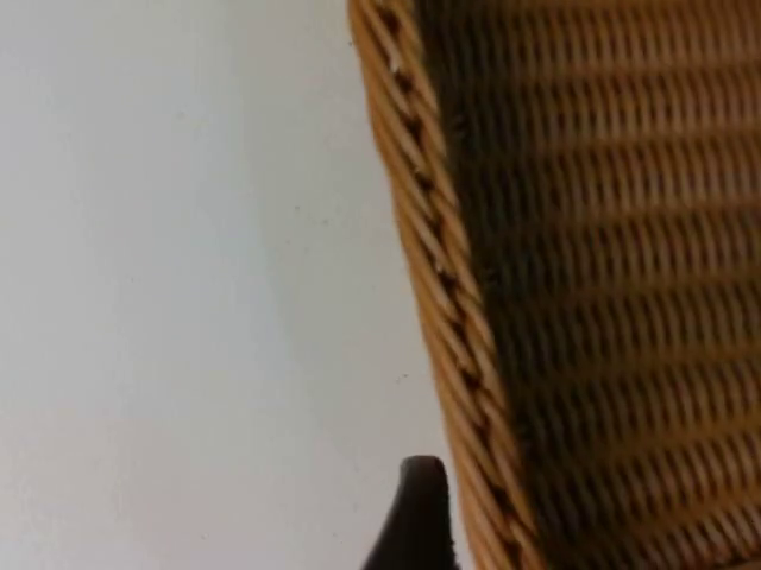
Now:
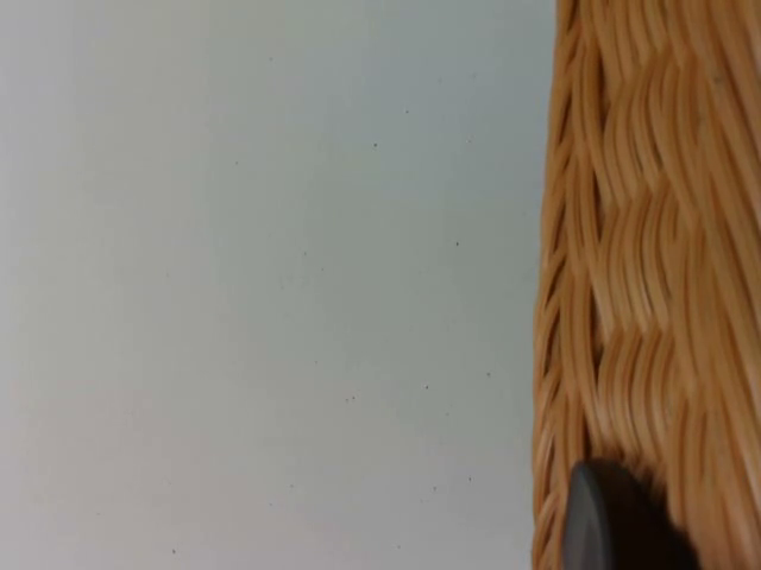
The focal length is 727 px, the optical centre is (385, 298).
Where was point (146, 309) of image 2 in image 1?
[118, 325]
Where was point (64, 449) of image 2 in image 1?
[62, 522]
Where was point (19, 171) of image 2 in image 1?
out of view
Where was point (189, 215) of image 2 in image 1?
[142, 191]
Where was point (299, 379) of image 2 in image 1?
[331, 366]
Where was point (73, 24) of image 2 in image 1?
out of view
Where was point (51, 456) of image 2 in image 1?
[49, 534]
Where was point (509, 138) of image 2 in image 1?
out of view
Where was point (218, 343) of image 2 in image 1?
[218, 346]
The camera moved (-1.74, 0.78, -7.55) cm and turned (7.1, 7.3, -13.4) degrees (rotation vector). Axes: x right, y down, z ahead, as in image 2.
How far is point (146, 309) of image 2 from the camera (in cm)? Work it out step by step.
Same point in image 1: (118, 325)
Lens distortion: small
Without the rotation = (118, 325) rotated by (-7.1, -7.3, 13.4) degrees = (-4, 341)
Disparity in x = -4 - 146 = -150 px
Pixels from centre = -4 - 385 = -389 px
Depth = (focal length * move right - pixels from centre * move ahead) / disparity = (727 * (-1.74) - (-389) * (-7.55)) / (-150) = (-1264.98 - 2936.95) / (-150) = -4201.93 / (-150) = 28.0 cm
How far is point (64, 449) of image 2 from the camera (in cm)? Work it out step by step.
Same point in image 1: (62, 522)
Lens distortion: small
Without the rotation = (62, 522) rotated by (-7.1, -7.3, 13.4) degrees = (-134, 541)
Disparity in x = -134 - 64 = -198 px
Pixels from centre = -134 - 385 = -519 px
Depth = (focal length * move right - pixels from centre * move ahead) / disparity = (727 * (-1.74) - (-519) * (-7.55)) / (-198) = (-1264.98 - 3918.45) / (-198) = -5183.43 / (-198) = 26.2 cm
